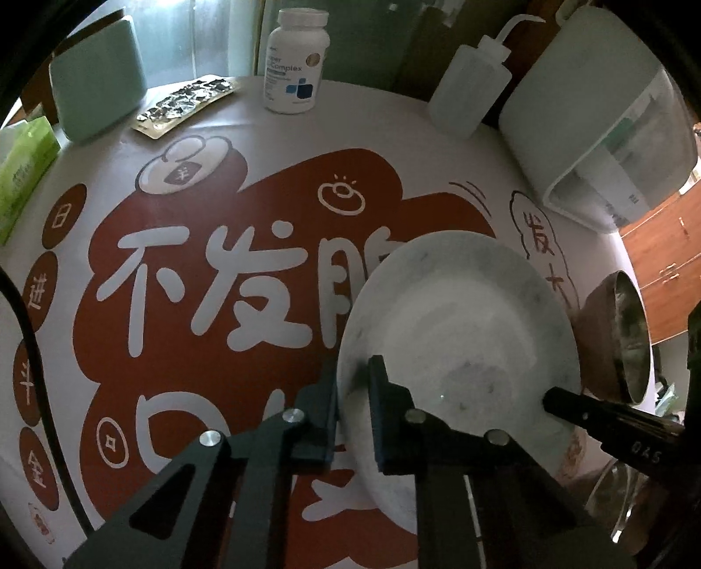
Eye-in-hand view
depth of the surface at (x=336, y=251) Approximately 15.9 cm.
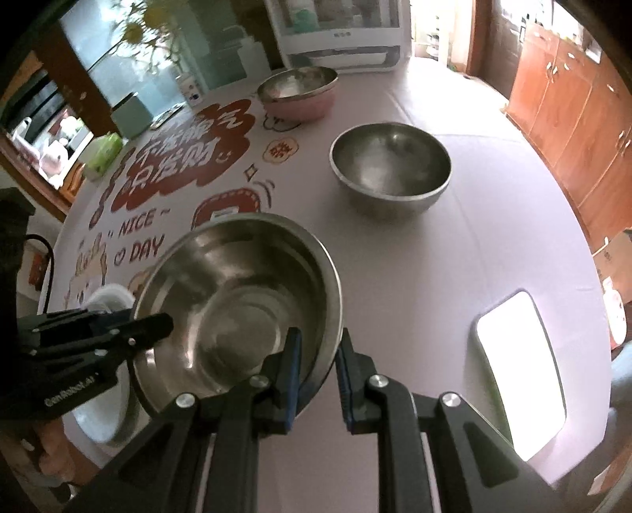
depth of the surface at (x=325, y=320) Approximately 11.2 cm.
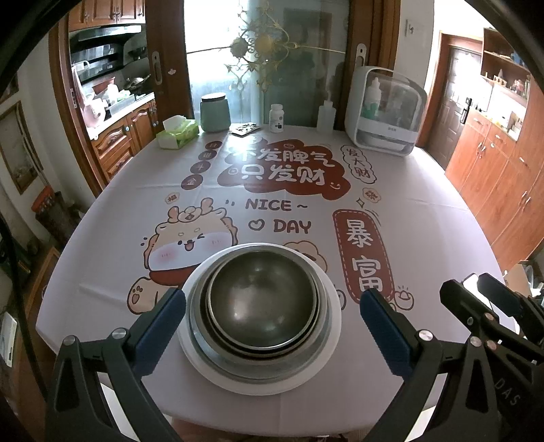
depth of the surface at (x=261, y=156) Approximately 56.4 cm.
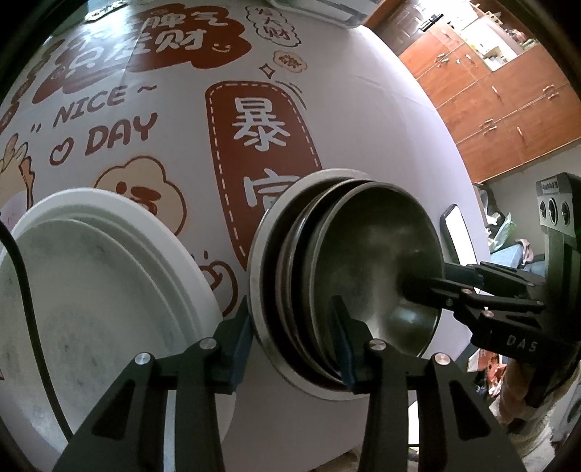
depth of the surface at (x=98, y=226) Approximately 10.5 cm.
